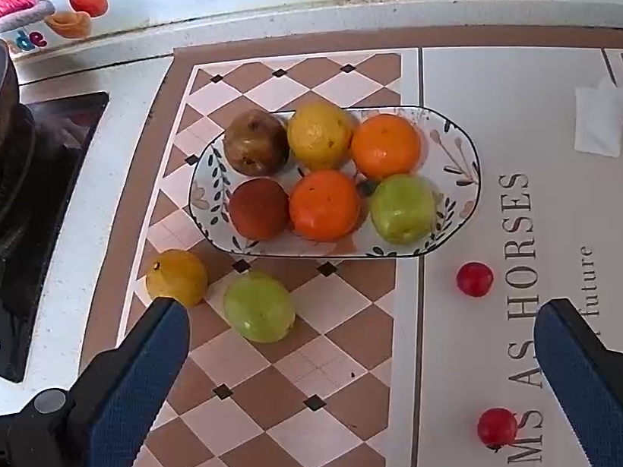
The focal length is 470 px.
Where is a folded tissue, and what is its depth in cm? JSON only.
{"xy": [599, 117], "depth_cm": 43.3}
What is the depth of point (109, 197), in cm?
49.6
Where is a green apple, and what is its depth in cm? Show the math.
Position in the image: (259, 307)
Opposite edges: (231, 282), (287, 334)
Apparent span = √((287 - 231)² + (334 - 282)²) = 76 px
Real span ≈ 6.2 cm
Depth = focal length · real span / apparent span = 470 · 6.2 / 76 = 38.3 cm
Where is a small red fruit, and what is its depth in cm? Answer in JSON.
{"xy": [473, 278], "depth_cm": 37.1}
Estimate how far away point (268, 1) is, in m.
0.545
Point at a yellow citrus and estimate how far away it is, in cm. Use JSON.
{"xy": [176, 276], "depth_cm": 37.8}
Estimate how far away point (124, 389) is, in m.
0.077
